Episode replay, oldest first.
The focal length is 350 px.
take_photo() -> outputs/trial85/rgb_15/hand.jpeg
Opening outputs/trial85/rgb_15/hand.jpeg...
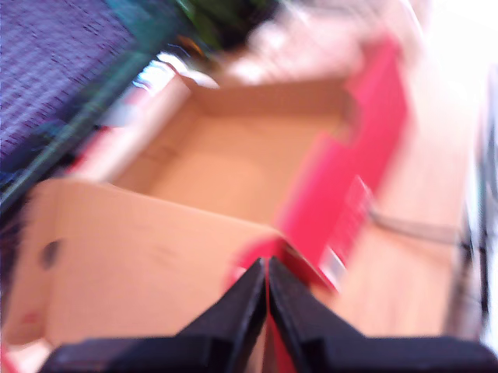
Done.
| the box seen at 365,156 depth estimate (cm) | 30 |
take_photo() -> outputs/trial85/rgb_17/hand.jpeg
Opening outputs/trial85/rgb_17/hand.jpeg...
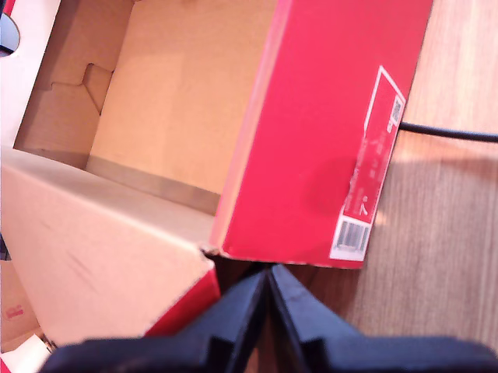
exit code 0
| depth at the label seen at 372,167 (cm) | 17 |
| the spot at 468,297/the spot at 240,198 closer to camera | spot at 240,198 |
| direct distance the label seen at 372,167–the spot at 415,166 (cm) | 3 |
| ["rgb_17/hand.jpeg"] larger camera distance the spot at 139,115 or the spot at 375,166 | spot at 139,115 |
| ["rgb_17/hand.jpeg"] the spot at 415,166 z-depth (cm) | 19 |
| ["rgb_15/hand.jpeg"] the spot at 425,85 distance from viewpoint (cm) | 42 |
